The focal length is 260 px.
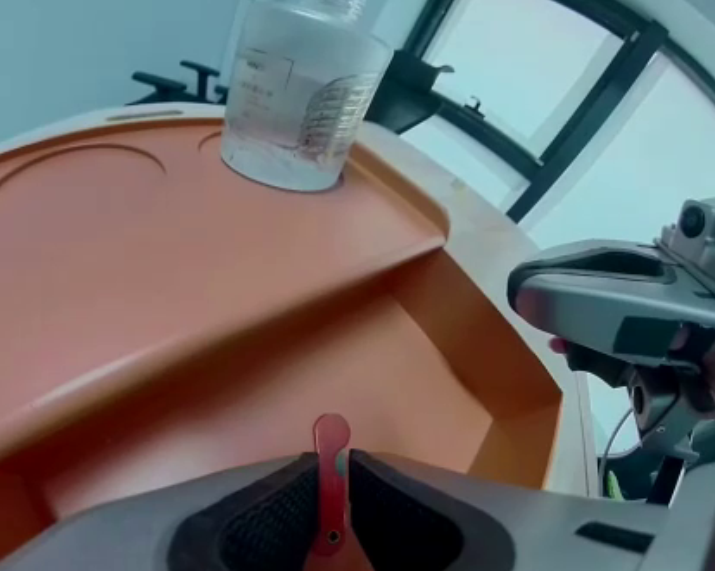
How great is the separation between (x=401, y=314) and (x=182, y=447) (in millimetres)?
159

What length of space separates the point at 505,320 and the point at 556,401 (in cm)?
6.0

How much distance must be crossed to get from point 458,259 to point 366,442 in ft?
0.930

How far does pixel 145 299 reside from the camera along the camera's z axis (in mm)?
55

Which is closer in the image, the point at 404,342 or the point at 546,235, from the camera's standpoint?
the point at 404,342

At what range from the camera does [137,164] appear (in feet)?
0.287

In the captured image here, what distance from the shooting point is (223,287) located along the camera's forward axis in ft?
0.225

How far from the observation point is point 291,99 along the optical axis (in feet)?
0.296

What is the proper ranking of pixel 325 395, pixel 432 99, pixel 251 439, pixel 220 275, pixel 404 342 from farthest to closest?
pixel 432 99, pixel 404 342, pixel 325 395, pixel 251 439, pixel 220 275

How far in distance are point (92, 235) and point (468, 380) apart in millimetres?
217

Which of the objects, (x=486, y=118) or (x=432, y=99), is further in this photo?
(x=486, y=118)

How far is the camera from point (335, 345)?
14.9 cm

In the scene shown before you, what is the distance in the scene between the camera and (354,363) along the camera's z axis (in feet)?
0.484

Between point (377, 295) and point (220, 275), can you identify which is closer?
point (220, 275)

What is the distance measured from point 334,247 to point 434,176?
580 mm

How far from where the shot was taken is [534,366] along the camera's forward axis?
141 mm

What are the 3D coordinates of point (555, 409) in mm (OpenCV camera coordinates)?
(118, 68, 126)

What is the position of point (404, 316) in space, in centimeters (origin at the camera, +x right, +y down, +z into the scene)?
(3.5, 2.3, 19.3)

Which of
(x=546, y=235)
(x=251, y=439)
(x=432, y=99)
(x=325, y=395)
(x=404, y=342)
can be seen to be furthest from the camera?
(x=546, y=235)

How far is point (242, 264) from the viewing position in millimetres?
77

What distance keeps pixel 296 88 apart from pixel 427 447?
7.31 inches

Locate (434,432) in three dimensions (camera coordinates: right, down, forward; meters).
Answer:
(0.049, 0.087, 0.142)

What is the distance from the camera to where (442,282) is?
169 millimetres
